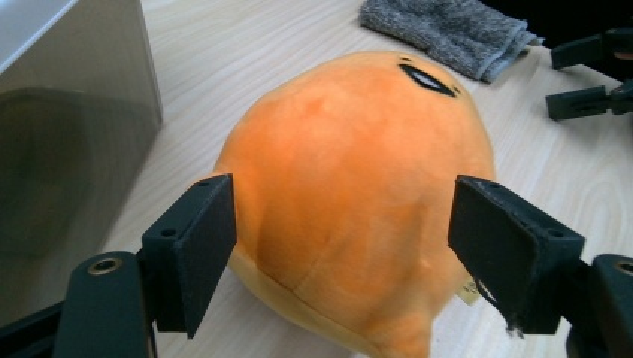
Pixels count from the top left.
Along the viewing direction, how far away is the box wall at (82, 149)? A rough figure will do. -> 15 cm
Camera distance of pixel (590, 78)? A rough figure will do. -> 34 cm
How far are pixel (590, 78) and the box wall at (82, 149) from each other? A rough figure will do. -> 46 cm
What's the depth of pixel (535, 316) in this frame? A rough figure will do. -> 7 cm
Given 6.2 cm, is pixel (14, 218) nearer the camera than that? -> no
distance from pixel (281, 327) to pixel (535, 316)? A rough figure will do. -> 13 cm
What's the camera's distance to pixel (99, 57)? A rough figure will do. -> 15 cm
